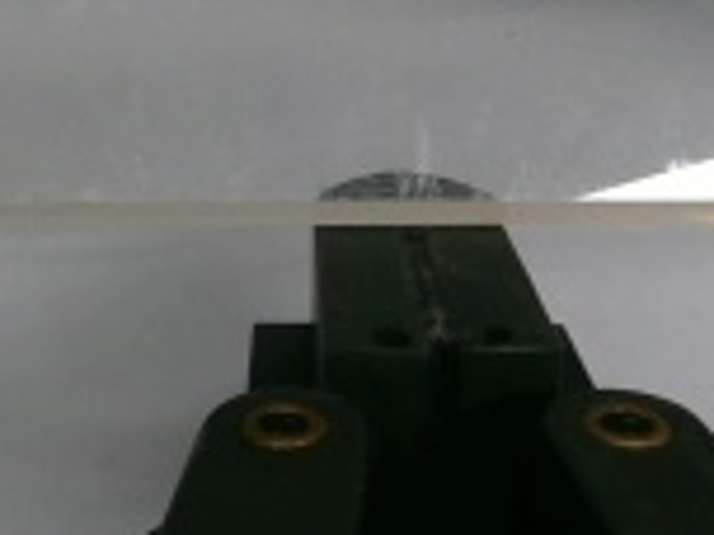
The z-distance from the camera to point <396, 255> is 9.7 centimeters.
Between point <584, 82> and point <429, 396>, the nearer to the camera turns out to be point <429, 396>.
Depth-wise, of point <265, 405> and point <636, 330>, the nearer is point <265, 405>.
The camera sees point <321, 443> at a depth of 7.2 centimeters.
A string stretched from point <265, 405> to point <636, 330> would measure 7.6 centimeters.
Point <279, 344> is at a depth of 9.1 centimeters.
